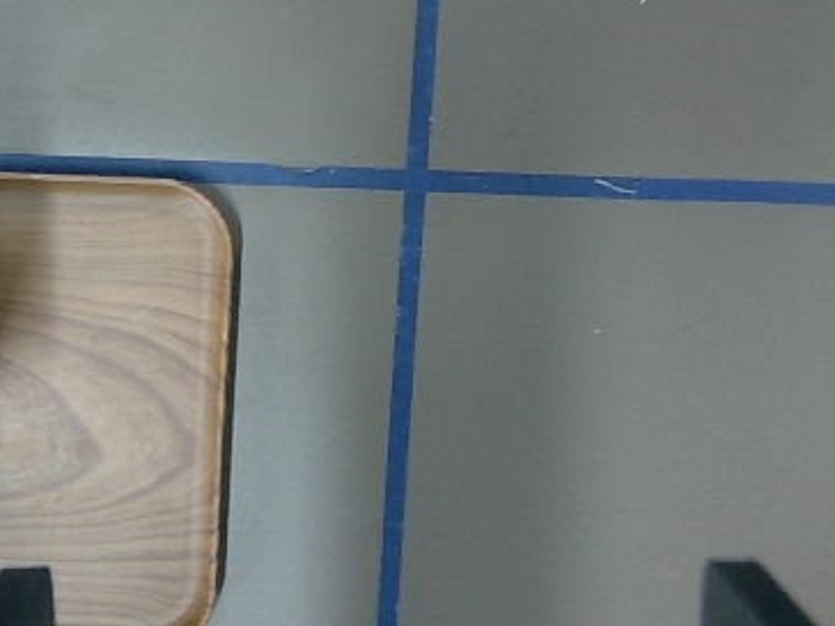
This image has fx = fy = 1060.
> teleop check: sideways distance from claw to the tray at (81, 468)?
11.2 cm to the left or so.
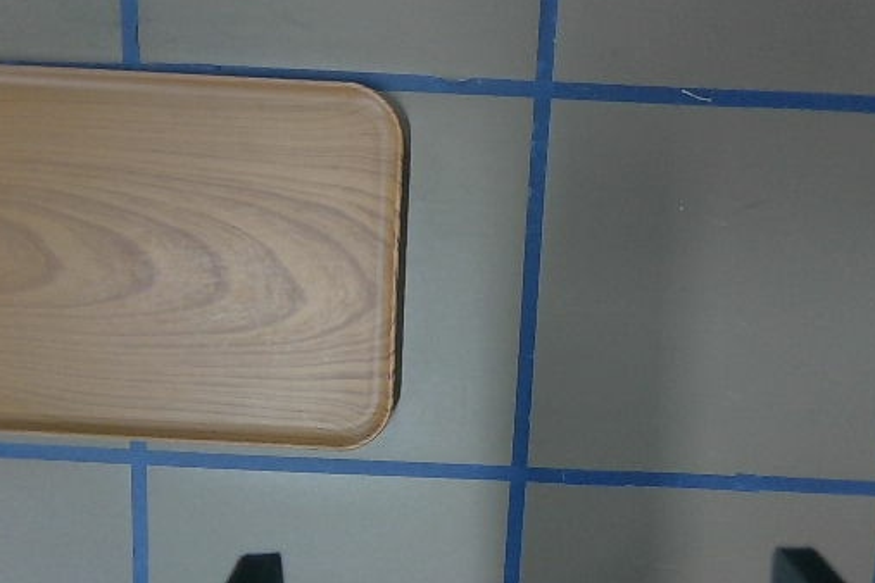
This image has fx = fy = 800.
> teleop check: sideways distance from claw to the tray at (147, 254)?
20.7 cm to the left or so.
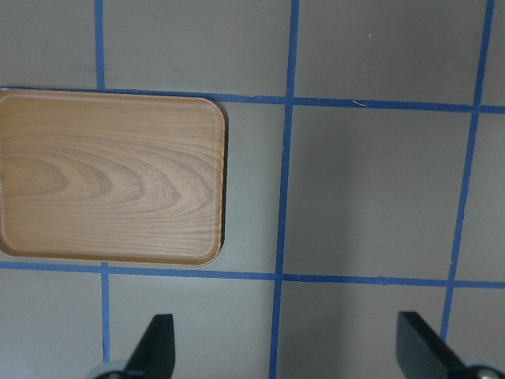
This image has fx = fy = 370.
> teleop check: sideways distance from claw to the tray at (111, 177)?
20.7 cm to the left or so.
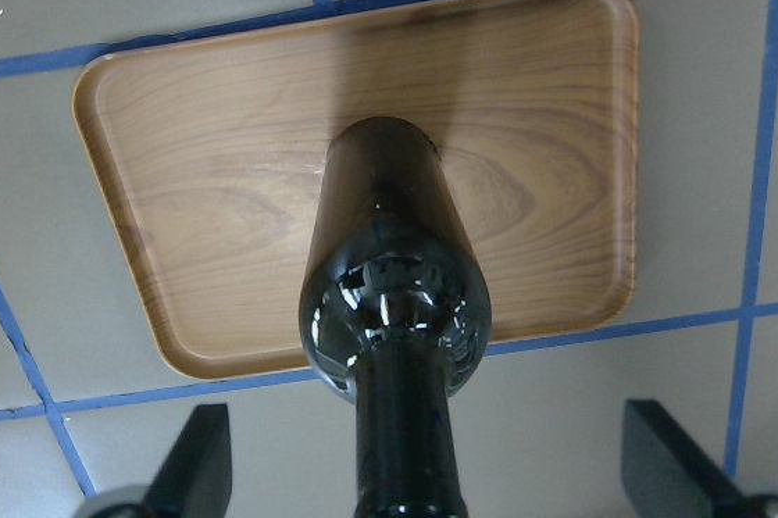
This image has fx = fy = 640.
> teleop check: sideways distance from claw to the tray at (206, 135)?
11.0 cm to the left or so.
